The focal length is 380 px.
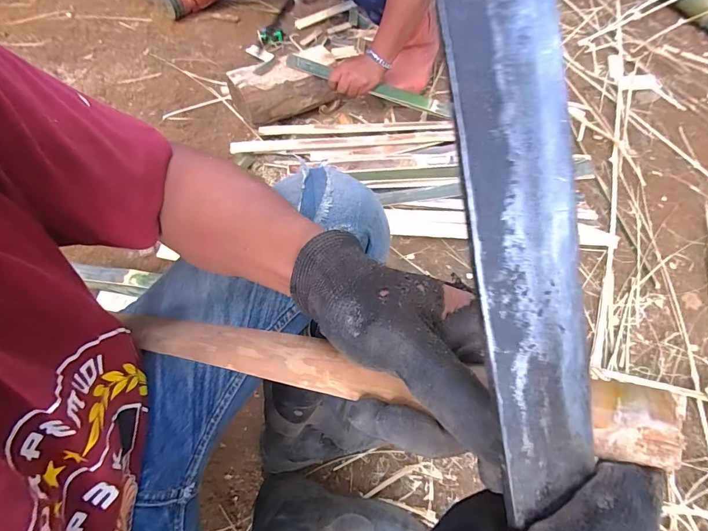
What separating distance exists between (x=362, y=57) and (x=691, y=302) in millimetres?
902

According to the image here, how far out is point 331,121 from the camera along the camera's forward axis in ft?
3.282

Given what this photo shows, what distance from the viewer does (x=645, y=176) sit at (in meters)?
0.952

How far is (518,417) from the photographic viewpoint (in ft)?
0.409

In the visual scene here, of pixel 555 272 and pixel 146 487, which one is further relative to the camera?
pixel 146 487

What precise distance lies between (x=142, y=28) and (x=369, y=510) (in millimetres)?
1408

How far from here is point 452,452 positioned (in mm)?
169

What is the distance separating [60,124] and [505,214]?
257 mm

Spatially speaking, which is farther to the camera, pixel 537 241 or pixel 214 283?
pixel 214 283

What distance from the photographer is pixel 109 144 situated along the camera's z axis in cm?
25.3

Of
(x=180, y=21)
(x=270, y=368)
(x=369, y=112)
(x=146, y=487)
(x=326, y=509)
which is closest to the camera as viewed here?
(x=270, y=368)

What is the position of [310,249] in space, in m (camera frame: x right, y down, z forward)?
(-0.025, -0.009, 0.217)

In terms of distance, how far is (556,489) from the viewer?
0.424ft

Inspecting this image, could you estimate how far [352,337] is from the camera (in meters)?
0.176

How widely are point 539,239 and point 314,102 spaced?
95.9 centimetres

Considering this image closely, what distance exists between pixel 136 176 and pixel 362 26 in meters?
1.244

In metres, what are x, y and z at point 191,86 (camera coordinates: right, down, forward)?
(-0.455, -0.501, 1.050)

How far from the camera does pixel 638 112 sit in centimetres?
106.6

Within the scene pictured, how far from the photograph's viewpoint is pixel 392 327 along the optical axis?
16.7 centimetres

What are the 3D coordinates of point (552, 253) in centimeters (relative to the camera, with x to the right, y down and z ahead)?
(6.4, -0.4, 12.1)

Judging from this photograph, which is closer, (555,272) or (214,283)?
(555,272)

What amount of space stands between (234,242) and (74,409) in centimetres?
14.1

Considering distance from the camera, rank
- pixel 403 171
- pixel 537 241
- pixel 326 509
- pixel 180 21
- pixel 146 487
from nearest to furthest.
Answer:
pixel 537 241 < pixel 146 487 < pixel 326 509 < pixel 403 171 < pixel 180 21
